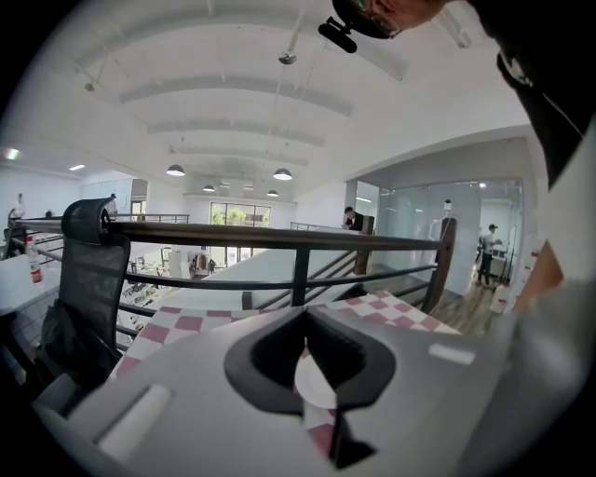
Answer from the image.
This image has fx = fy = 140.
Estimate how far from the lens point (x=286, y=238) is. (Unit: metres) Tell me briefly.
Roughly 0.53 metres from the viewpoint.
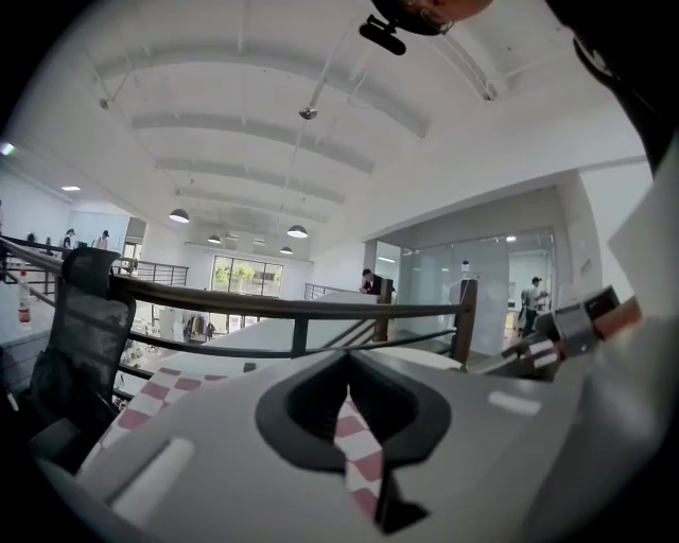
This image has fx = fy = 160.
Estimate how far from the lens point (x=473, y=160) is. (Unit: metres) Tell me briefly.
Roughly 1.24 metres from the viewpoint.
